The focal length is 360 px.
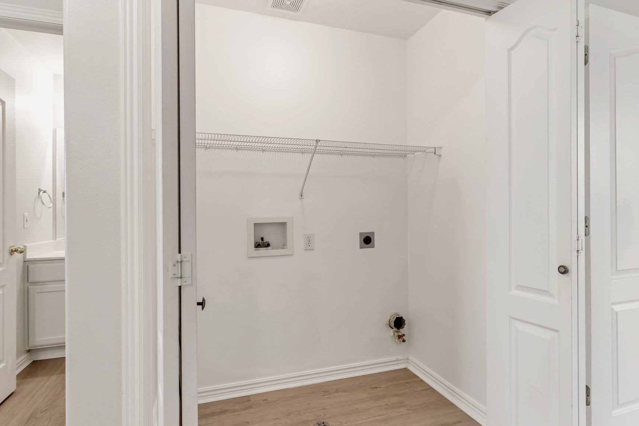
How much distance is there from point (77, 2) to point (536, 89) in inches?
64.2

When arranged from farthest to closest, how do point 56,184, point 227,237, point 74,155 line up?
point 227,237, point 56,184, point 74,155

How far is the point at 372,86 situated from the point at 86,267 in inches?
88.9

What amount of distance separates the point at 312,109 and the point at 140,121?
5.27 ft

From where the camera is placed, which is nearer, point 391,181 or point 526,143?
point 526,143

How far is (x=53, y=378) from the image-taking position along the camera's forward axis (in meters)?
1.63

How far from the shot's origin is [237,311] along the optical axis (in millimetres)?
2396

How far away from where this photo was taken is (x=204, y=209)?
7.71ft

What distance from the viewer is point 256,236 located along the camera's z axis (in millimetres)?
2481

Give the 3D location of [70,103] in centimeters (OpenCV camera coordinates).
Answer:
(-74, -32, 111)

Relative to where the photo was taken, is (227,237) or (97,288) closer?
(97,288)

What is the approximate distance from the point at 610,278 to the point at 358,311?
158 cm

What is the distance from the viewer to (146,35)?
1.19 metres

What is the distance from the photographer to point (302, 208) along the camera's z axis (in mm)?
2540

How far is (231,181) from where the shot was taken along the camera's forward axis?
94.5 inches

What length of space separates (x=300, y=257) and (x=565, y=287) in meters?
1.62

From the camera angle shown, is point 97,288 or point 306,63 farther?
point 306,63

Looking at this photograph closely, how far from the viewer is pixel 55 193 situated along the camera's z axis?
184 centimetres

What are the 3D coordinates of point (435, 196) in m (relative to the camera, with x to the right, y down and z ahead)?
(0.81, -0.11, 2.46)

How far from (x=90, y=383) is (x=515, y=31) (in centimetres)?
203

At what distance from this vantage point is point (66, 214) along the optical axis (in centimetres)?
107

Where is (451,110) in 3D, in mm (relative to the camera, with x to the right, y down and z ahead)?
(863, -664, 2309)

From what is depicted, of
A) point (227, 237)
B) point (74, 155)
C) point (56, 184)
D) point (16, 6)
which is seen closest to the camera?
point (74, 155)
